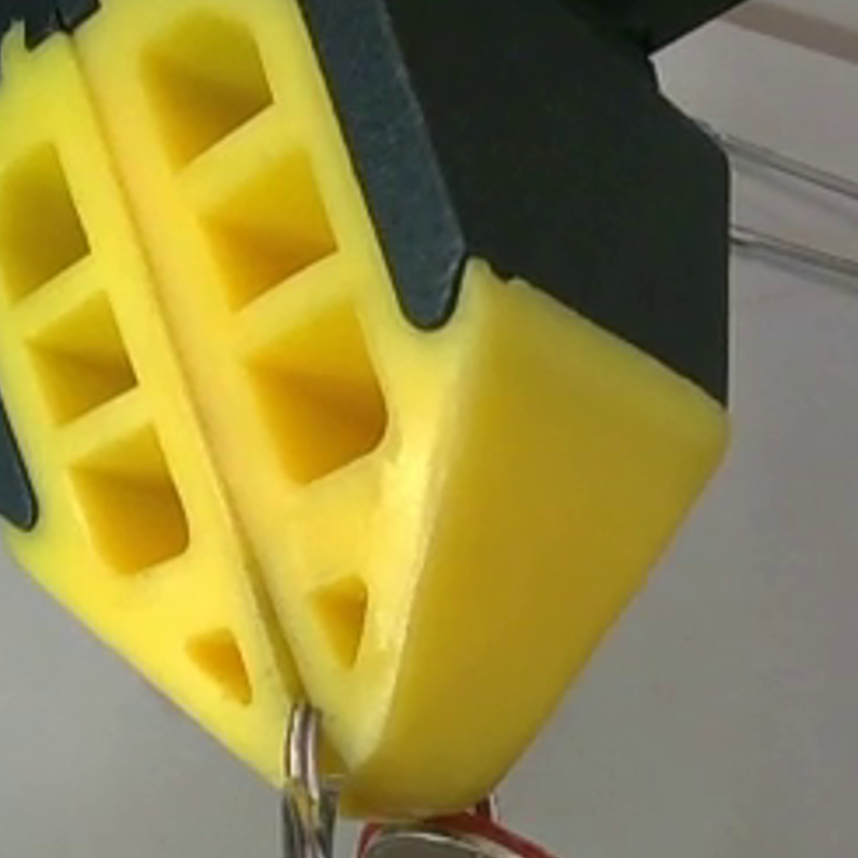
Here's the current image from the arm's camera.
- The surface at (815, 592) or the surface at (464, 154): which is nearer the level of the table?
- The surface at (815, 592)
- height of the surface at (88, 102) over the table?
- 195 mm
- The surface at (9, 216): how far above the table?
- 183 mm
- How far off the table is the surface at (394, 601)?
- 184 mm
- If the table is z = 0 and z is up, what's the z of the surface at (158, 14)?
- 202 mm
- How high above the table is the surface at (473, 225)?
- 205 mm
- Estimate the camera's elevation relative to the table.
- 255 mm
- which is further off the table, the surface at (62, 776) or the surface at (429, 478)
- The surface at (429, 478)
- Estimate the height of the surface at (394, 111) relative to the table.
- 208 mm
